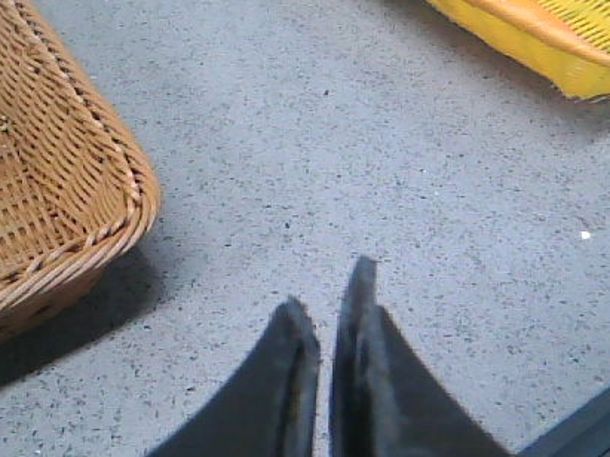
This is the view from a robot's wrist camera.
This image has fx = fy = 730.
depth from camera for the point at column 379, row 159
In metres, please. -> about 0.418m
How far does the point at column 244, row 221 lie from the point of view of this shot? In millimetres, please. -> about 388mm
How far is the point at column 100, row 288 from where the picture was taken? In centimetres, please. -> about 36.0cm
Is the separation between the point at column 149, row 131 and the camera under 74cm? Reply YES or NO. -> YES
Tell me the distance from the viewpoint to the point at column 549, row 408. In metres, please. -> about 0.308m
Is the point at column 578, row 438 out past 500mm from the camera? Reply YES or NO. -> NO
